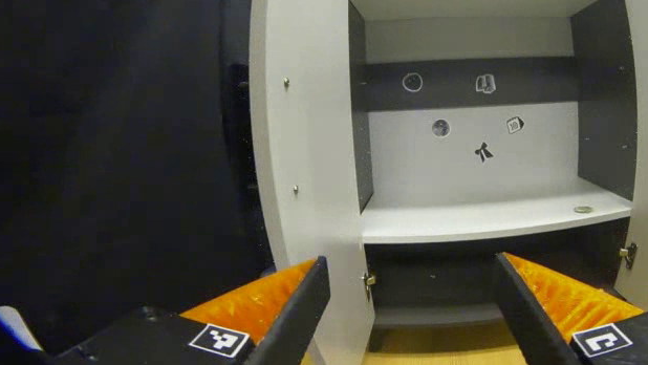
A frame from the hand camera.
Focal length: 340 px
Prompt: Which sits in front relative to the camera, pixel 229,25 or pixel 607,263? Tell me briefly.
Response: Closer: pixel 607,263

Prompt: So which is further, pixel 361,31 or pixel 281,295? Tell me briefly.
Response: Pixel 361,31, I'd say.

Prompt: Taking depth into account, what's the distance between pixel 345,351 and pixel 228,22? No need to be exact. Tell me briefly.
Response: Around 115 cm.

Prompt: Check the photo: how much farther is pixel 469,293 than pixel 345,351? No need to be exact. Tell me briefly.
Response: 20 cm.

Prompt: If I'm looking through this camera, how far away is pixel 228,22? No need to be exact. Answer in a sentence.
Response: That's 105 cm.

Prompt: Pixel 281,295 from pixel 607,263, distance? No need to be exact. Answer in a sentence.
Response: The distance is about 65 cm.

